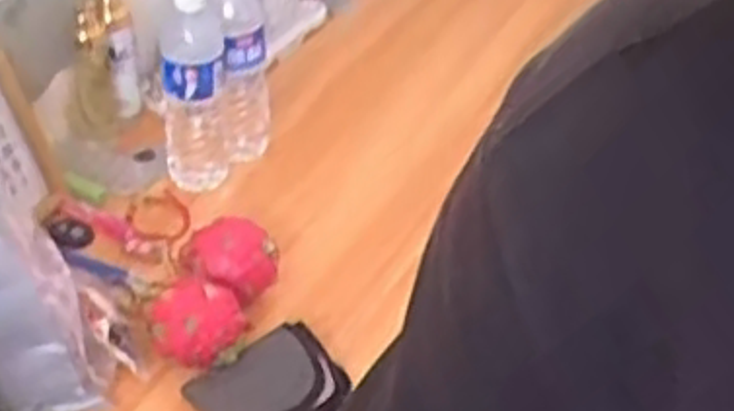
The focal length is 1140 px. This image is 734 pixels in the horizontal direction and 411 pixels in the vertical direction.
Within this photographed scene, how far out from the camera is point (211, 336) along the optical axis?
968mm

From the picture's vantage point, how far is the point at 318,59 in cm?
144.9

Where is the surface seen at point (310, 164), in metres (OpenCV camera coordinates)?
(-0.064, -0.046, 1.293)

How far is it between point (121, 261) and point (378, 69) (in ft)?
1.504

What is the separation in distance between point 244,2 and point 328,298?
373 mm

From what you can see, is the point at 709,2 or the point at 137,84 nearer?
the point at 709,2

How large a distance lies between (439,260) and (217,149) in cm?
87.9

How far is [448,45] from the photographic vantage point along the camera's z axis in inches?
58.68

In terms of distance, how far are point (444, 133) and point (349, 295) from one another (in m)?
0.288

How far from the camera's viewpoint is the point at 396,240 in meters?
1.141

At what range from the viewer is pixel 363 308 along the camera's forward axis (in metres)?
1.074

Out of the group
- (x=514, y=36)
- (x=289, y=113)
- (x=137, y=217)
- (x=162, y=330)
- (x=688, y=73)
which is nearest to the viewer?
(x=688, y=73)

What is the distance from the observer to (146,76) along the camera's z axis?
1409mm

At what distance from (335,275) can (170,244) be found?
6.91 inches

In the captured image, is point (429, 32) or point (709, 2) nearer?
point (709, 2)

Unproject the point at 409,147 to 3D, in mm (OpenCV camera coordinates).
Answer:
(47, -65, 1282)

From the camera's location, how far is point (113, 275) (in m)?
1.112

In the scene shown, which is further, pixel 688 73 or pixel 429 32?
pixel 429 32

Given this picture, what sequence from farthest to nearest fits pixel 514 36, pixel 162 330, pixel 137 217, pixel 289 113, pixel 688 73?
pixel 514 36 → pixel 289 113 → pixel 137 217 → pixel 162 330 → pixel 688 73

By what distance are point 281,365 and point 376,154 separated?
1.192 feet

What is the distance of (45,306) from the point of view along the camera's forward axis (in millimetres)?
895

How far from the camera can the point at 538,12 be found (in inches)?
61.98

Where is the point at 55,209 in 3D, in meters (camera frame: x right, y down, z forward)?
(-0.330, 0.004, 1.191)
